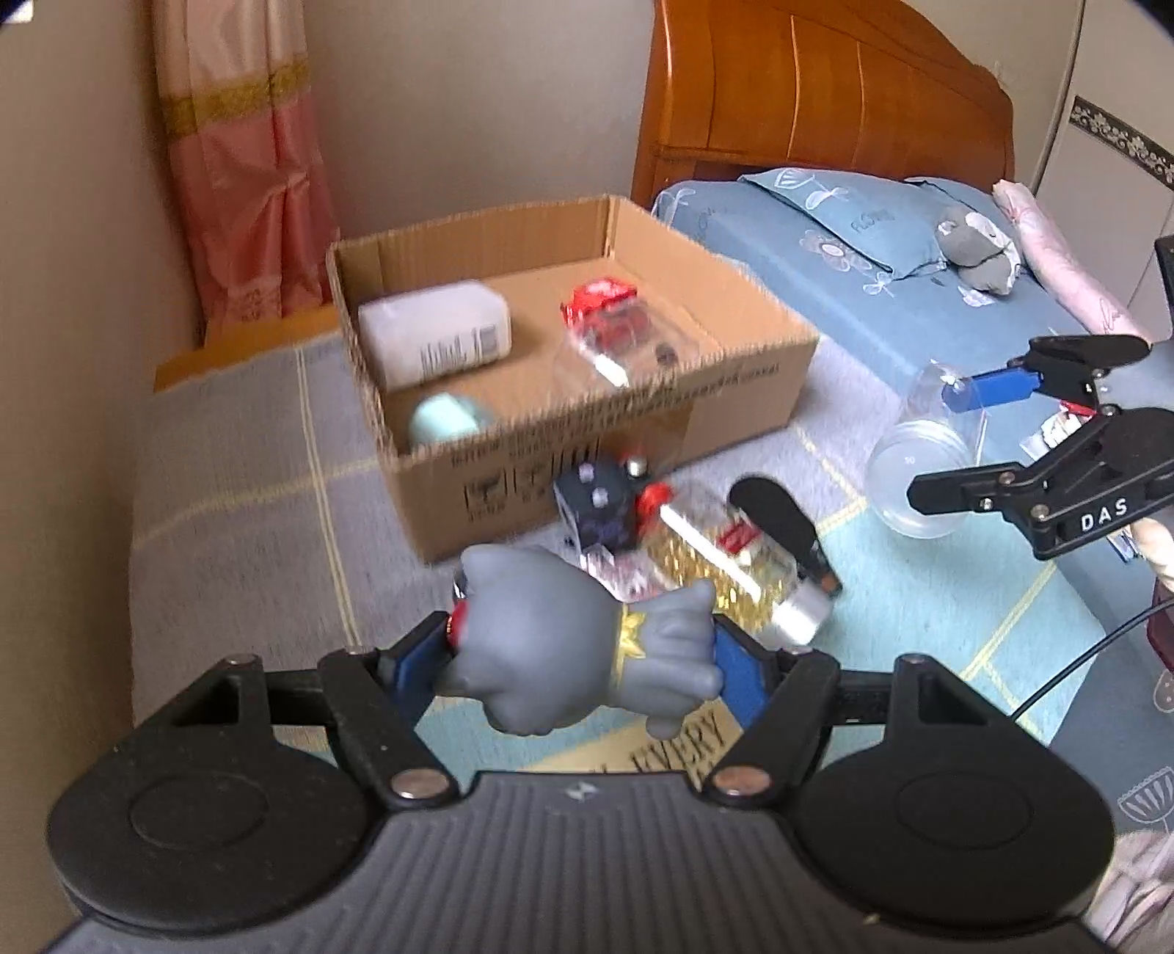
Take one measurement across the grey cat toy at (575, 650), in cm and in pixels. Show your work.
True size: about 6.8 cm
Edges: (453, 628), (722, 678)
Size in the image = sqrt((722 - 453)^2 + (678 - 628)^2) = 274 px
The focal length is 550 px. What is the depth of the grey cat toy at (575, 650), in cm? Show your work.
Distance from the camera = focal length * true size / size in the image = 550 * 6.8 / 274 = 13.6 cm
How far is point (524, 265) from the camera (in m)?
0.441
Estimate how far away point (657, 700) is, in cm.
13.0
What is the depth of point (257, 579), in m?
0.246
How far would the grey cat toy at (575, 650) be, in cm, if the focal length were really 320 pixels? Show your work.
Distance from the camera = focal length * true size / size in the image = 320 * 6.8 / 274 = 7.9 cm
